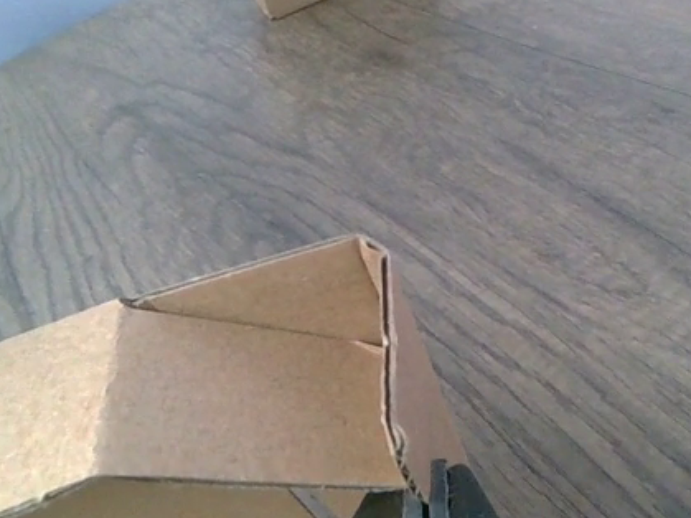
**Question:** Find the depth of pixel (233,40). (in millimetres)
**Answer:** 480 mm

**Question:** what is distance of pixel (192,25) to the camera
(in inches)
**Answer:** 20.7 in

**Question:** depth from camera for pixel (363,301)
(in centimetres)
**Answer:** 9.4 cm

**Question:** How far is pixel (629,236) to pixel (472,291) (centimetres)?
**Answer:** 6.3 cm

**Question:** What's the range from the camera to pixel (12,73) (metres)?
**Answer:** 0.575 m

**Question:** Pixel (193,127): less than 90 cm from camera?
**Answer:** yes

